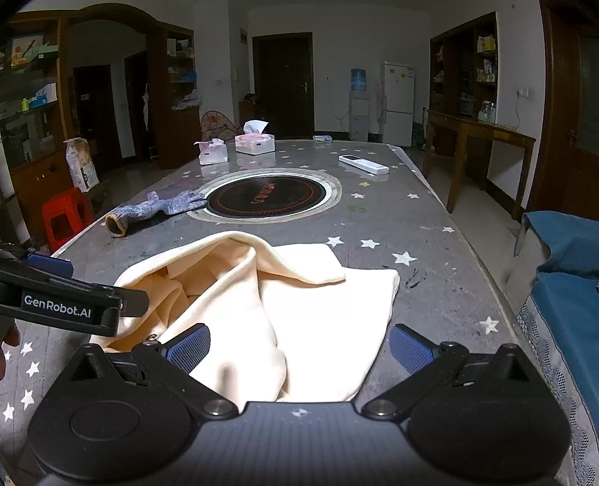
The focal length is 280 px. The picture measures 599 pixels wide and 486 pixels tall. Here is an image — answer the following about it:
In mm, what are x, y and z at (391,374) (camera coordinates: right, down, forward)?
(72, 91, 197)

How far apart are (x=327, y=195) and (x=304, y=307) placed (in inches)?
12.06

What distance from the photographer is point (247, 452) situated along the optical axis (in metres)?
0.042

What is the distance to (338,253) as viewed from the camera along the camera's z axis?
0.341m

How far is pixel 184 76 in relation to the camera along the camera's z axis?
314.6 cm

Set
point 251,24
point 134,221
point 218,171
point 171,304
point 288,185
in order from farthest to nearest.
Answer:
point 251,24 > point 218,171 > point 288,185 > point 134,221 > point 171,304

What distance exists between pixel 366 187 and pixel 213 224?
308mm

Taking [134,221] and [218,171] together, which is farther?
[218,171]

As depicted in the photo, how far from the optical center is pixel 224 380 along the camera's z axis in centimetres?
17.9

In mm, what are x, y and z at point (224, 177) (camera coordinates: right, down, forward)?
(-185, -202, 648)

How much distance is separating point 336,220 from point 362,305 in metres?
0.198

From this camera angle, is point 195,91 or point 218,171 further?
point 195,91

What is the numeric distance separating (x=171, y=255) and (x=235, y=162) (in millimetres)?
626

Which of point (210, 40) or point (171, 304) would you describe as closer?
point (171, 304)

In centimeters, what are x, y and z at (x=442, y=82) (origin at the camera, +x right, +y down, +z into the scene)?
(228.2, -282.1, 334.5)

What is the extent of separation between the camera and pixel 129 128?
3825 mm

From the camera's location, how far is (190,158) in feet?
12.191

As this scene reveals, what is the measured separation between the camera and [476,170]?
2.621 meters

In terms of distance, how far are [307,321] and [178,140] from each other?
4003 millimetres

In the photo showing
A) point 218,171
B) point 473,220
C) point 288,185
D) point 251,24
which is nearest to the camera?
point 288,185

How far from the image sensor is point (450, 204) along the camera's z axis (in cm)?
198.7

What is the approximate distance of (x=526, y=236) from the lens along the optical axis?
85.7 cm

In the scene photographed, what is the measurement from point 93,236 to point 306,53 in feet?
15.857
